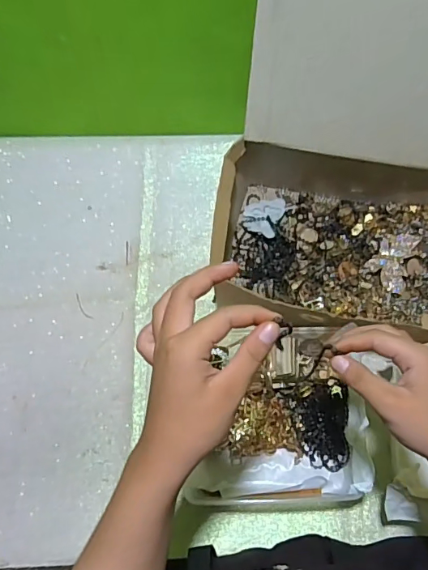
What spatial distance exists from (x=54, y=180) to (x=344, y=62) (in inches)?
16.75

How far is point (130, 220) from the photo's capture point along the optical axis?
0.69 meters

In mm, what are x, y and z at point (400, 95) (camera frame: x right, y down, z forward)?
(214, -211, 548)

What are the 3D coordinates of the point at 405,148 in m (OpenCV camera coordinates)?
(0.231, -0.160, 0.566)

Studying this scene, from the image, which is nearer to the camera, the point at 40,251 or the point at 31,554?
the point at 31,554

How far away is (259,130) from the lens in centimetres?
58.2

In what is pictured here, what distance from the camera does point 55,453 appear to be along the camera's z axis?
1.821 ft

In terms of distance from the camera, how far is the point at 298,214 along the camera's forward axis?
0.66 meters

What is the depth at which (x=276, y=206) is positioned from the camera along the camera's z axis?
657 mm

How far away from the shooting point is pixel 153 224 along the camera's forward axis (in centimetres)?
68.9

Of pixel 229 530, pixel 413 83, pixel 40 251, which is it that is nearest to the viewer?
pixel 229 530

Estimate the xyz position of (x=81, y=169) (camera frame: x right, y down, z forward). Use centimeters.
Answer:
(-18.8, -16.0, 73.1)

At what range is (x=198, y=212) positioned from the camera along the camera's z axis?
0.69 metres

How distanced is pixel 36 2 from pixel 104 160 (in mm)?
191

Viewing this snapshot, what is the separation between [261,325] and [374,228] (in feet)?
1.25

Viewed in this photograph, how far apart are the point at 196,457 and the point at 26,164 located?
59.9 centimetres

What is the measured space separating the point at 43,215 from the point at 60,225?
0.103 ft

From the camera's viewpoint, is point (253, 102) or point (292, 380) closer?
point (292, 380)

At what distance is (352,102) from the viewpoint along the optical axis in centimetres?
56.2

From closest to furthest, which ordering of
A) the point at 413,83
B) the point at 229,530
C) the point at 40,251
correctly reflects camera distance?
the point at 229,530, the point at 413,83, the point at 40,251

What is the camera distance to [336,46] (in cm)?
54.1

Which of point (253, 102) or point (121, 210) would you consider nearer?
point (253, 102)

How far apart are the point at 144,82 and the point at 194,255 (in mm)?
236
